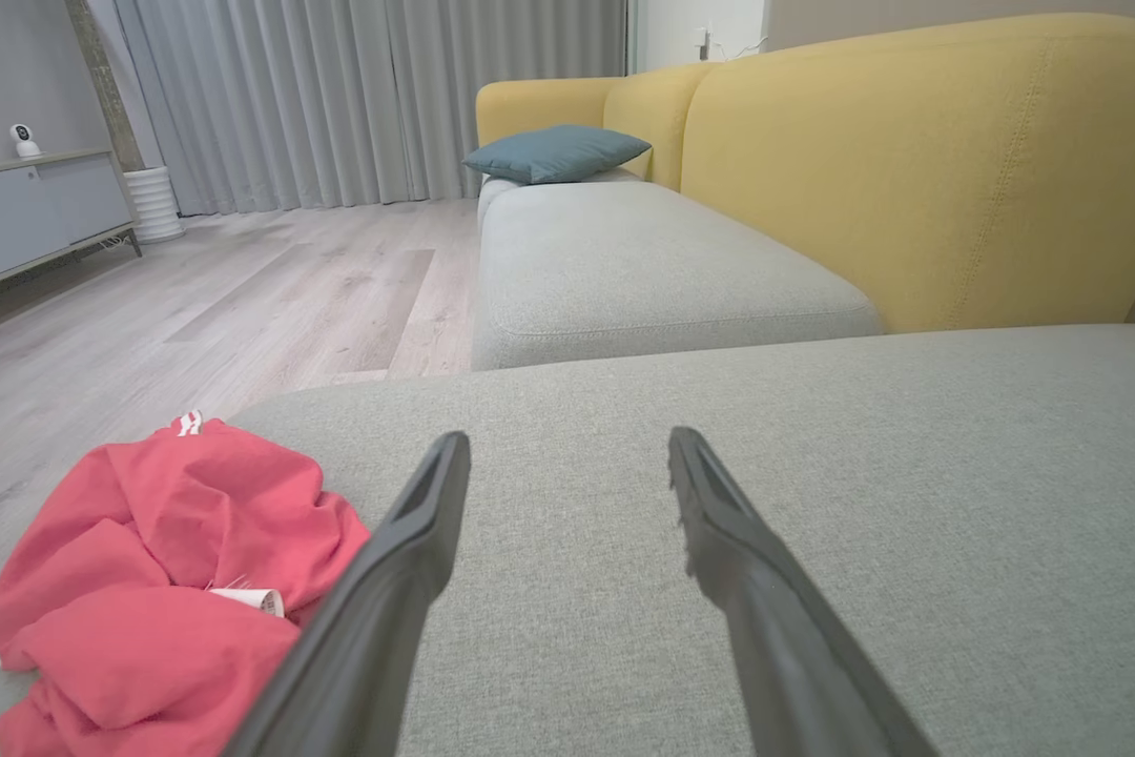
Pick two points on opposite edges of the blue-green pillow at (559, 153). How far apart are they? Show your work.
Real size ≈ 63.9 cm
Endpoints: (465, 164), (649, 144)
Size in pixels = sqrt((649 - 465)^2 + (164 - 144)^2) = 185 px
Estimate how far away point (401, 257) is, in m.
2.258
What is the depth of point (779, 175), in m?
1.001
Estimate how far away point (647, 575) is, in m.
0.256
